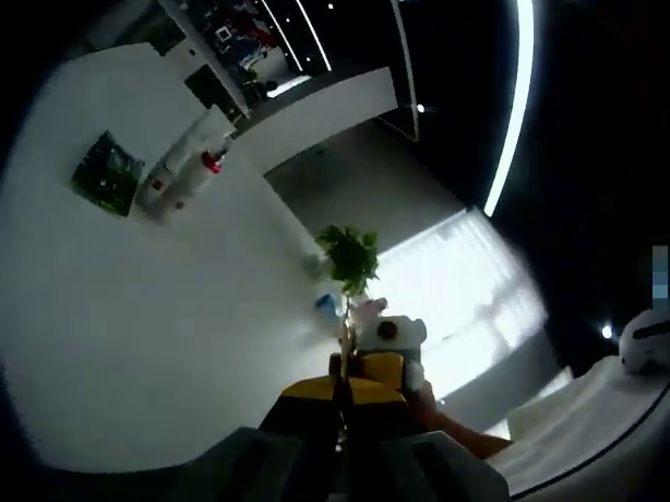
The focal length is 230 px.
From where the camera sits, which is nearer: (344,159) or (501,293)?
(501,293)

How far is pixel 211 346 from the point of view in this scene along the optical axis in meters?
0.286

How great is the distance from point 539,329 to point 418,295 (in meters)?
1.604

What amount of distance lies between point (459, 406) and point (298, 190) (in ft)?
11.139

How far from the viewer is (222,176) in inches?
25.86

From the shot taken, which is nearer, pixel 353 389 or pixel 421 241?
pixel 353 389

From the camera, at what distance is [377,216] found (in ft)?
9.195

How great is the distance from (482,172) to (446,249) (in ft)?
3.894

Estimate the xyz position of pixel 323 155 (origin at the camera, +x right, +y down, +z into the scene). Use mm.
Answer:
(-188, -1498, 3407)

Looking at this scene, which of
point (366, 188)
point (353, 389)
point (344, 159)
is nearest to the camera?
point (353, 389)

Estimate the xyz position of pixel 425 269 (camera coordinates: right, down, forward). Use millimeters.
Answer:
(1001, 190, 2437)

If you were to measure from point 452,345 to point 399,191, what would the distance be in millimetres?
1974

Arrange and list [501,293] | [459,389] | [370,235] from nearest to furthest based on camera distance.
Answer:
1. [370,235]
2. [459,389]
3. [501,293]

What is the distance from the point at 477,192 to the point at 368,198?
4.902ft

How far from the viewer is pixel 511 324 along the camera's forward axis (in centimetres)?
190.3

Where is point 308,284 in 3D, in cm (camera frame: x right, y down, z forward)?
(-11.5, 14.2, 97.9)

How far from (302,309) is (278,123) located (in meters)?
2.411

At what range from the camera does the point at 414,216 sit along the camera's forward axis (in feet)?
8.827

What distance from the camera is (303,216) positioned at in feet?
10.020

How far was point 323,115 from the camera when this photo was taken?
247.5 cm

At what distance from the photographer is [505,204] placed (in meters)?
2.284

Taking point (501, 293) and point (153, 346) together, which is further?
point (501, 293)

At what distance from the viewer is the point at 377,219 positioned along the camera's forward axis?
2.788 m
